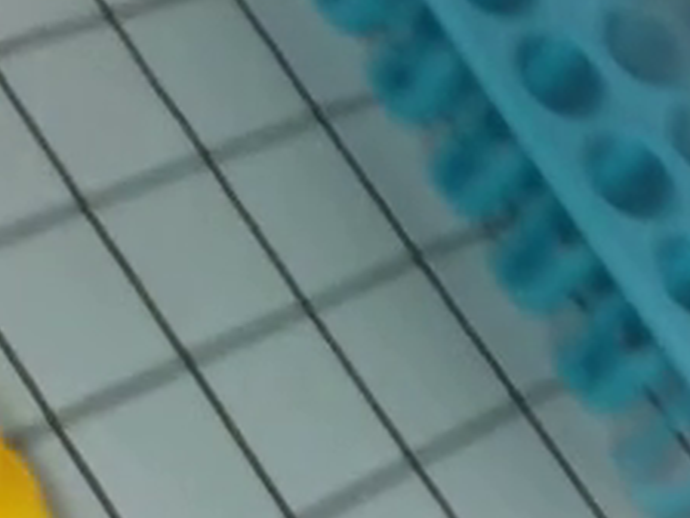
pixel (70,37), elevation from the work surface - 0.0 centimetres
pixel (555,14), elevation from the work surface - 5.6 centimetres
